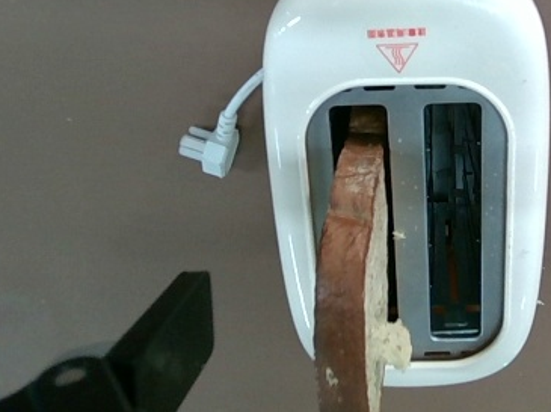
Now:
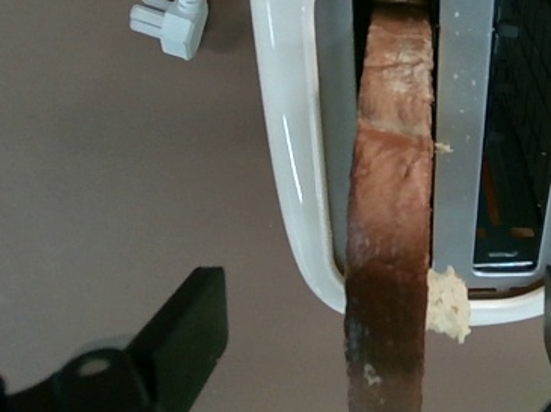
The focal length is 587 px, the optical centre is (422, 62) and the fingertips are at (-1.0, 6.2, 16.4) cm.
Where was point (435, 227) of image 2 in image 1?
[397, 299]
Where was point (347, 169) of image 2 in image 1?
[318, 241]
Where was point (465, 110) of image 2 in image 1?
[412, 207]
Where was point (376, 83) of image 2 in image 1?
[340, 186]
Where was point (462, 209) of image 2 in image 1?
[417, 282]
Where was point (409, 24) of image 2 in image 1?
[369, 148]
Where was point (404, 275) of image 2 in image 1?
[348, 305]
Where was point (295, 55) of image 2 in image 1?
[293, 170]
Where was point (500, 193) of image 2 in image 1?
[460, 281]
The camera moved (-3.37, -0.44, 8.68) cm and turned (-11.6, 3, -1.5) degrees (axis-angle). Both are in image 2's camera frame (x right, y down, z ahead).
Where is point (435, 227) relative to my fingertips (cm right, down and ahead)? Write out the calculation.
Same point in image 1: (397, 299)
Lens distortion: small
With the camera's turn undone = (397, 299) rotated by (11.6, -3, 1.5) degrees = (364, 169)
Shift in x = 364 − 435 = -71 px
Pixels from centre = 364 − 422 = -58 px
Depth = (focal length × move right − pixels from centre × move ahead) / shift = (587 × (-3.37) − (-58) × 8.68) / (-71) = (-1978.19 − (-503.44)) / (-71) = -1474.75 / (-71) = 20.8 cm
Right of the camera = (x − centre x) × depth / focal length = (435 − 422) × 20.8 / 587 = 0.5 cm
Down from the camera = (y − centre y) × depth / focal length = (227 − 62) × 20.8 / 587 = 5.8 cm
From the fingertips = (right, down, depth) − fingertips = (0.5, 5.8, 20.8) − (-1.0, 6.2, 16.4) = (1.5, -0.4, 4.4) cm
Between the fingers? no
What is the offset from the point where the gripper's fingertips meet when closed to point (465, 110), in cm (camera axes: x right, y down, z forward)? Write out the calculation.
Same point in image 1: (412, 207)
Lens distortion: small
With the camera's turn undone = (412, 207) rotated by (11.6, -3, 1.5) degrees = (380, 85)
Shift in x = 380 − 465 = -85 px
Pixels from centre = 380 − 422 = -42 px
Depth = (focal length × move right − pixels from centre × move ahead) / shift = (587 × (-3.37) − (-42) × 8.68) / (-85) = (-1978.19 − (-364.56)) / (-85) = -1613.63 / (-85) = 19.0 cm
Right of the camera = (x − centre x) × depth / focal length = (465 − 422) × 19.0 / 587 = 1.4 cm
Down from the camera = (y − centre y) × depth / focal length = (110 − 62) × 19.0 / 587 = 1.6 cm
From the fingertips = (right, down, depth) − fingertips = (1.4, 1.6, 19.0) − (-1.0, 6.2, 16.4) = (2.4, -4.6, 2.6) cm
Between the fingers? no
